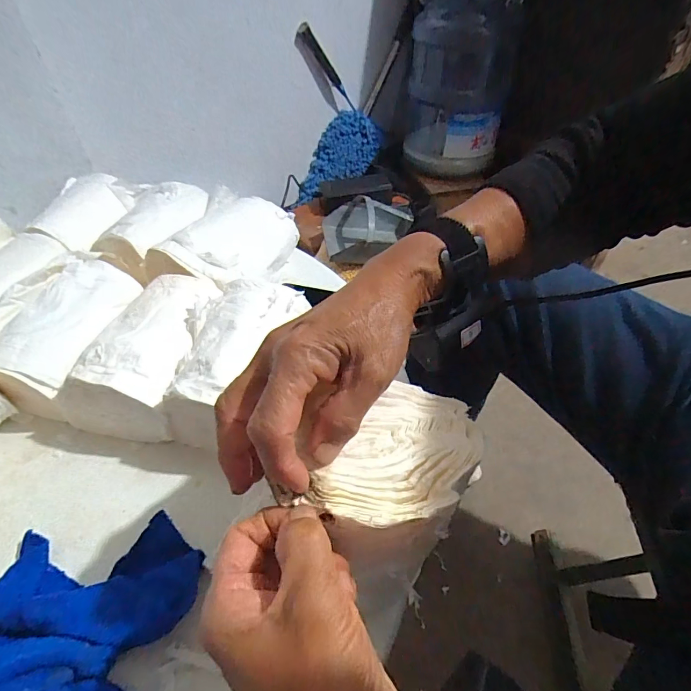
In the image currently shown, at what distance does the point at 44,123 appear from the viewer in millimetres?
622

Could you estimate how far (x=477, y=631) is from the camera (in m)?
0.633

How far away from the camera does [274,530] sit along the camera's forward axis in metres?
0.217

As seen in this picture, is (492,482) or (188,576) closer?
(188,576)

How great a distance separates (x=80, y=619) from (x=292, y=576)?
21.9cm

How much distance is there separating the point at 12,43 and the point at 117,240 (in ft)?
1.006

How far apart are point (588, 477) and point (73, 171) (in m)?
1.025

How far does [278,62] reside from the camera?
963mm

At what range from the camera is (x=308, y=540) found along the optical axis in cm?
18.8

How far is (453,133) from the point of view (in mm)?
1040

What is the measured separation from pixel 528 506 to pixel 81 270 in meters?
0.780

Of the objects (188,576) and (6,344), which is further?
(6,344)

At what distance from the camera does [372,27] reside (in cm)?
106.0

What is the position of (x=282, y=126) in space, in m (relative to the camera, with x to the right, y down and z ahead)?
(-0.164, -0.574, 1.099)

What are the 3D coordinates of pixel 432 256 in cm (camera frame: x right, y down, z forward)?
(5.3, -5.5, 25.6)

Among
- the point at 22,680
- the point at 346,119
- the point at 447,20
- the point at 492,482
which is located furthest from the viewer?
the point at 346,119

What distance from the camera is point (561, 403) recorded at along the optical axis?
48.0 cm

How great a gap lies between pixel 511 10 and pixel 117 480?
1146 mm

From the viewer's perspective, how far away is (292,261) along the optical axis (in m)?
0.615

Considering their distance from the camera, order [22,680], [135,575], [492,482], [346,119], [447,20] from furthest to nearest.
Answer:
[346,119] > [447,20] > [492,482] > [135,575] > [22,680]

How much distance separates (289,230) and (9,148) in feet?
1.439

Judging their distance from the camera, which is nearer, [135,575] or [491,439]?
[135,575]

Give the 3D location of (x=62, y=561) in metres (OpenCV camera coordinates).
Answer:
(-0.236, 0.180, 0.348)
